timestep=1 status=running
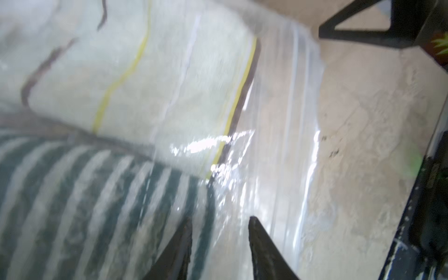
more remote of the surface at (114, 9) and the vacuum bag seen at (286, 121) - The vacuum bag seen at (286, 121)
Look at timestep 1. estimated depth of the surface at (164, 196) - 4 inches
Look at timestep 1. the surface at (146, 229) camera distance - 4 inches
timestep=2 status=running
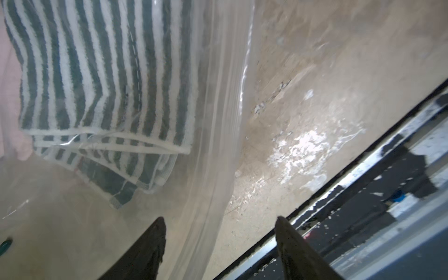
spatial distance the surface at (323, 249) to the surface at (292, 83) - 6 inches
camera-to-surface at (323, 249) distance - 7 inches
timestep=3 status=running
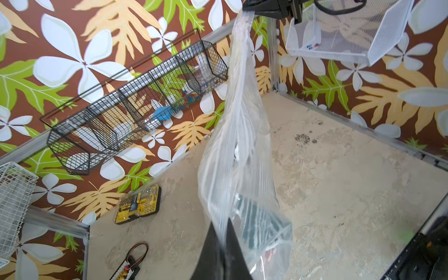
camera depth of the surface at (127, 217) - 25 inches
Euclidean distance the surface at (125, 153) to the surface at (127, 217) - 10 inches
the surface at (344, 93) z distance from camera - 26 inches
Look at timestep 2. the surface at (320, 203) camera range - 6 inches
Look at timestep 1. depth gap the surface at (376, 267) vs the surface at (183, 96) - 1 inch
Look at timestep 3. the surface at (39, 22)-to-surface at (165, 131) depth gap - 13 inches
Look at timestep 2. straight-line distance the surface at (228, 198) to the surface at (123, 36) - 7 inches
